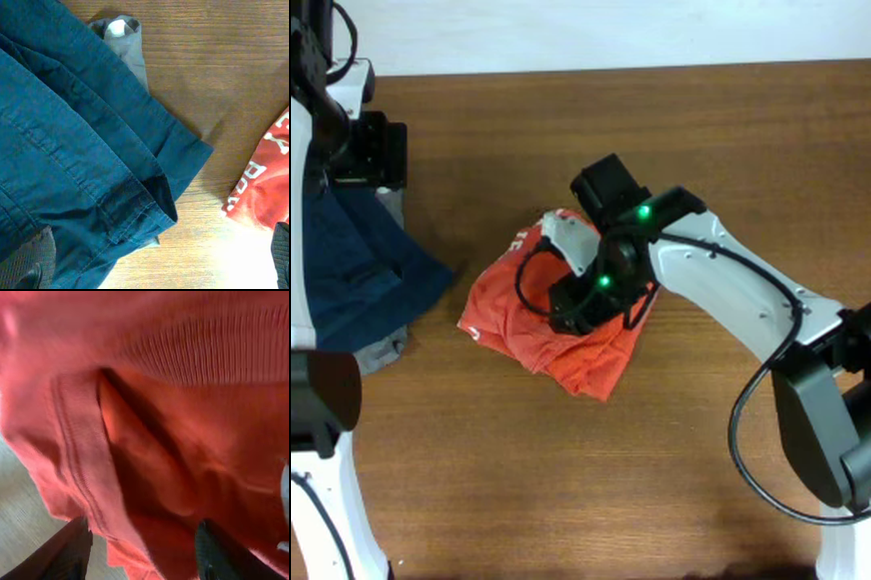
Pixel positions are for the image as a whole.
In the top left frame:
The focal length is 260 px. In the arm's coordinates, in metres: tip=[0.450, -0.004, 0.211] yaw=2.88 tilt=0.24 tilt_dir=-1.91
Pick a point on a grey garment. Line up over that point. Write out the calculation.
Grey garment: at (122, 36)
Going straight down, the gripper lands at: (161, 141)
Error right in the image ~ -0.038 m
Error up in the image ~ 0.105 m
Image right, in the arm's axes = (cos(yaw), sin(yaw)) = (cos(2.88), sin(2.88)) = (-0.966, 0.259)
Image up, in the arm's axes = (-sin(yaw), cos(yaw)) = (-0.259, -0.966)
Move = error right * image right + error up * image up = -0.038 * (-0.966, 0.259) + 0.105 * (-0.259, -0.966) = (0.010, -0.111) m
New position = tip + move = (0.450, -0.004) + (0.010, -0.111) = (0.460, -0.115) m
Distance to move = sqrt(0.010**2 + (-0.111)**2) = 0.111 m
Lined up before moving (within 0.02 m)? 0.111 >= 0.02, so no
